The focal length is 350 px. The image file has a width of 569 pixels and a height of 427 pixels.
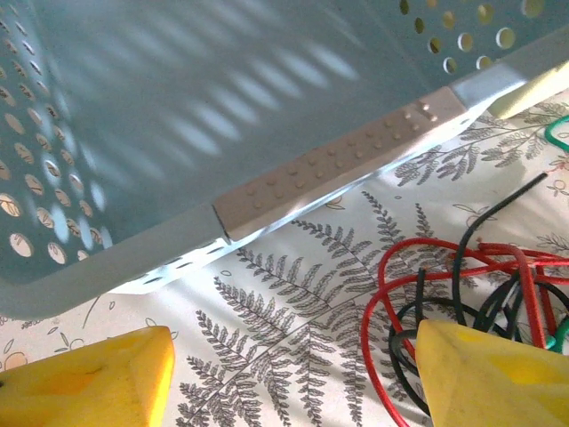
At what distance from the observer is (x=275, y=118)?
195mm

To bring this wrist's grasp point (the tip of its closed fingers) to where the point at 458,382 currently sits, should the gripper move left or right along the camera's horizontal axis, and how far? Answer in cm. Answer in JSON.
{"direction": "right", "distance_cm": 3.4}

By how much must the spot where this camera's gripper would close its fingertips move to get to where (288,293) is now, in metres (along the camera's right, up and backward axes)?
(-0.001, -0.004, -0.076)

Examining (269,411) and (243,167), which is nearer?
(269,411)

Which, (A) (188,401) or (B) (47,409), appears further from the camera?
(A) (188,401)

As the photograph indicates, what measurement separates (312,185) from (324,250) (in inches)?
3.34

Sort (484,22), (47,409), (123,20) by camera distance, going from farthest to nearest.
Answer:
(123,20), (484,22), (47,409)

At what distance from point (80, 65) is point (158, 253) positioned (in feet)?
0.591

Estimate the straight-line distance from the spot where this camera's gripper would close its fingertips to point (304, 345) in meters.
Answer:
0.074

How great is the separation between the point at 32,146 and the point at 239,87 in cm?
10.8

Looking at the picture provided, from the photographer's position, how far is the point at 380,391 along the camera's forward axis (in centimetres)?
15.3

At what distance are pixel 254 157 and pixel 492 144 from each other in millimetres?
131

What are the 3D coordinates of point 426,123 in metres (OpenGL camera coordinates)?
(0.040, 0.026, -0.100)

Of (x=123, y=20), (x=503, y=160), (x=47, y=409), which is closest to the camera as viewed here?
(x=47, y=409)

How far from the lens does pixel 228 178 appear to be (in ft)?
0.606

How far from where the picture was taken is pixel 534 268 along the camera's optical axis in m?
0.167

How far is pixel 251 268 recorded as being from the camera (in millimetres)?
173

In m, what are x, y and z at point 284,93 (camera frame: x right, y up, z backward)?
(-0.002, 0.069, -0.200)

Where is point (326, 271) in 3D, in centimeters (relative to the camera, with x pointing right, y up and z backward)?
(1.9, -2.9, -17.2)

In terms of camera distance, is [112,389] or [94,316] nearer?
[112,389]

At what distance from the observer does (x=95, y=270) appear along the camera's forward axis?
0.091m

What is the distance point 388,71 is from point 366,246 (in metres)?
0.105

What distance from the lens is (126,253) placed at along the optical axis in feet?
0.302

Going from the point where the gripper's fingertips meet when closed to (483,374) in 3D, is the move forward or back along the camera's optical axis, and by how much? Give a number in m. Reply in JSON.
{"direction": "back", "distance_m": 0.030}

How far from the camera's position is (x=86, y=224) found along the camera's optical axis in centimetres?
15.3

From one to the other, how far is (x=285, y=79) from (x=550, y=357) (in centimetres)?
18.0

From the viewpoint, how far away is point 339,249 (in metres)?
0.175
